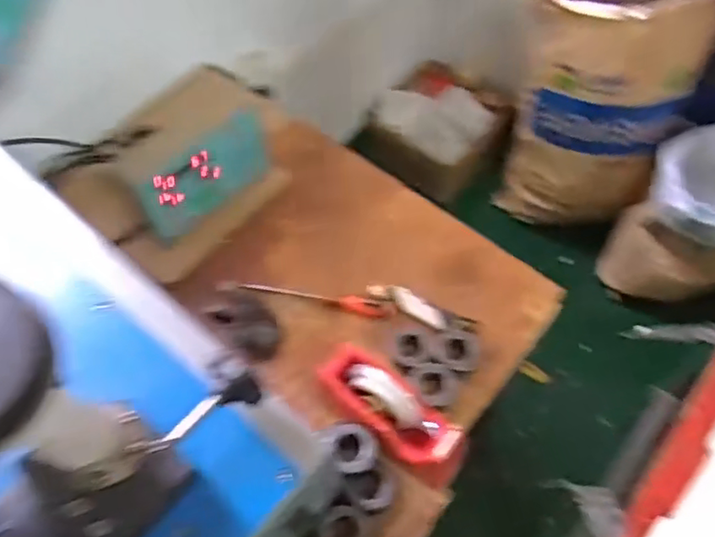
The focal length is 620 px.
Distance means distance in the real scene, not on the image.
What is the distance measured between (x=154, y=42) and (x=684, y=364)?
1253mm

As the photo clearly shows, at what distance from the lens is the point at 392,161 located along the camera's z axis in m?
1.732

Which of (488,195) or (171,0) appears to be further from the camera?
(488,195)

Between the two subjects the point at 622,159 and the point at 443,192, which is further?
the point at 443,192

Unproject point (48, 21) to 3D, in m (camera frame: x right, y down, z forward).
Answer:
(-0.427, -0.341, 0.893)

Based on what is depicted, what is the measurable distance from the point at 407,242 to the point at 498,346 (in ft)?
0.710

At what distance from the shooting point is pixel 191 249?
0.952 meters

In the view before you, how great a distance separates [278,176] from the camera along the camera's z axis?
99.2 cm

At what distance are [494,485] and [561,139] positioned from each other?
843mm

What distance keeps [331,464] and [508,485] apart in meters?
0.705

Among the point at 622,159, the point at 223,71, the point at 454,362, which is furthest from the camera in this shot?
the point at 622,159

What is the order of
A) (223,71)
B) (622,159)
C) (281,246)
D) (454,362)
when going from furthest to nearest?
1. (622,159)
2. (223,71)
3. (281,246)
4. (454,362)

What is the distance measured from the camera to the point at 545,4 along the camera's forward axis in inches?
52.59

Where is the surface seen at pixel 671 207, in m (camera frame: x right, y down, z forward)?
(0.695, -0.135, 1.339)

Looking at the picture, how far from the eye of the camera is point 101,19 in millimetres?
969

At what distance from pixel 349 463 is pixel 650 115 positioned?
1.118 metres

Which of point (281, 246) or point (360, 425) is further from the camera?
point (281, 246)

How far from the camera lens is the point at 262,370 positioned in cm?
88.4

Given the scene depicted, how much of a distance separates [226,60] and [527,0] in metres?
0.688

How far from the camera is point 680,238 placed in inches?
53.57

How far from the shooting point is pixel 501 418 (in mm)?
1348

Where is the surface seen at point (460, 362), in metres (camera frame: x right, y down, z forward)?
(0.139, 0.127, 0.820)

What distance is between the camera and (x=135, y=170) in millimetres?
911
